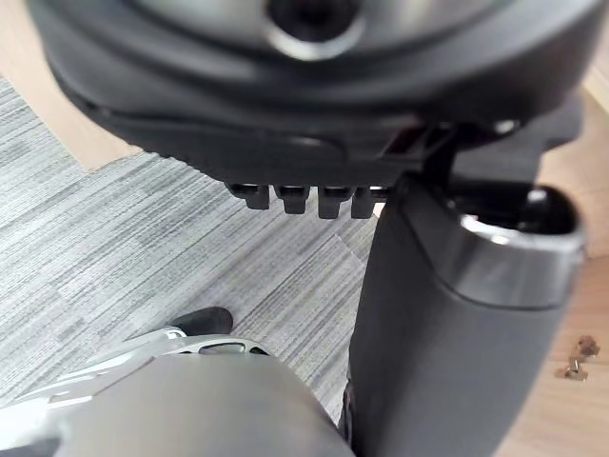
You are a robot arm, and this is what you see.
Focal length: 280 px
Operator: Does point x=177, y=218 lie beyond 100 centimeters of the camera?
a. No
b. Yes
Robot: a.
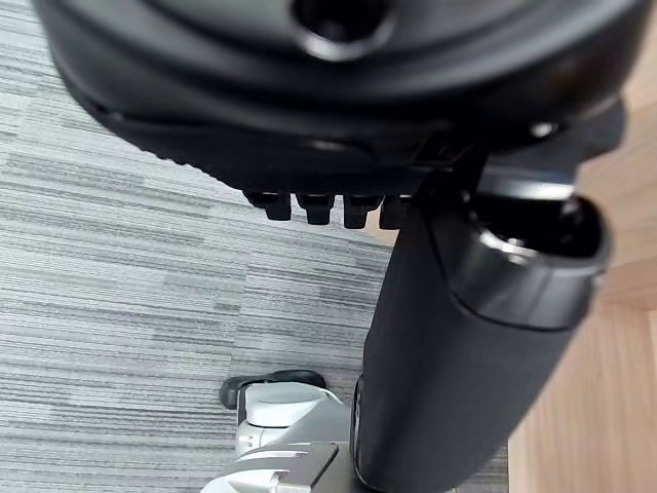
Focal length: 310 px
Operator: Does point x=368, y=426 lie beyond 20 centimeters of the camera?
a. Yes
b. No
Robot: b.
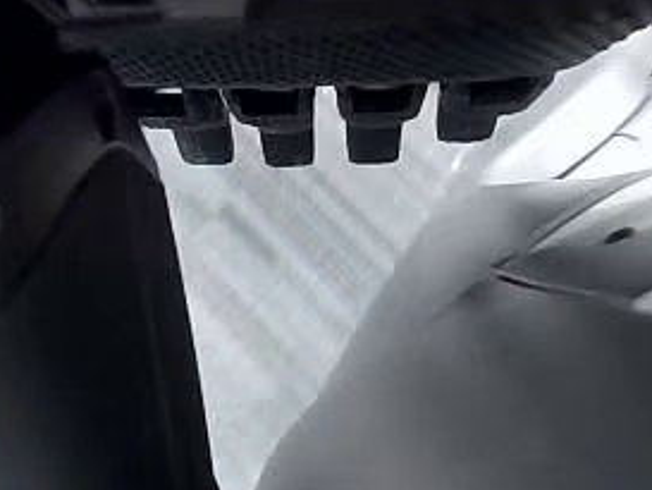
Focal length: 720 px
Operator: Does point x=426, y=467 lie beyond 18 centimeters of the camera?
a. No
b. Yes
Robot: a.
